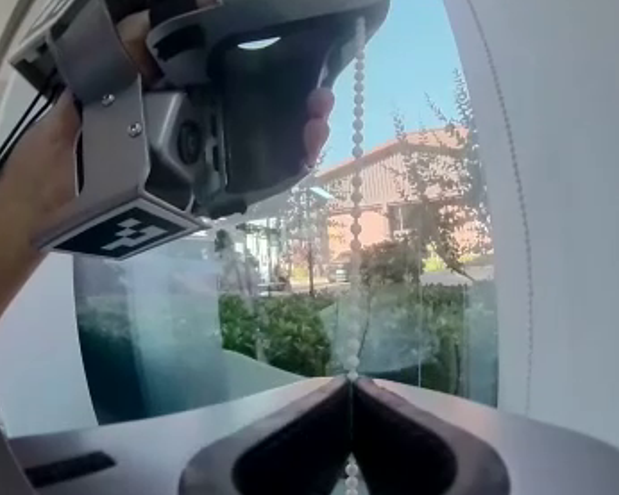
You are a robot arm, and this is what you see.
1. Estimate the camera's range to the spot at [444, 402].
a) 27.3 cm b) 6.0 cm c) 10.0 cm d) 16.5 cm
b) 6.0 cm
2. Estimate the camera's range to the spot at [172, 172].
a) 7.3 cm b) 12.3 cm c) 20.6 cm
b) 12.3 cm
3. Estimate the camera's range to the spot at [178, 97].
a) 3.4 cm b) 6.3 cm c) 11.5 cm
c) 11.5 cm
4. Estimate the camera's range to the spot at [288, 38].
a) 11.7 cm b) 20.7 cm
a) 11.7 cm
5. Estimate the camera's range to the spot at [238, 172].
a) 3.9 cm b) 7.2 cm c) 13.5 cm d) 2.1 cm
c) 13.5 cm
6. Estimate the camera's range to the spot at [194, 174].
a) 3.1 cm b) 12.8 cm c) 26.0 cm d) 6.3 cm
b) 12.8 cm
7. The spot at [306, 6] — depth?
a) 21.5 cm b) 43.8 cm c) 5.2 cm d) 10.6 cm
d) 10.6 cm
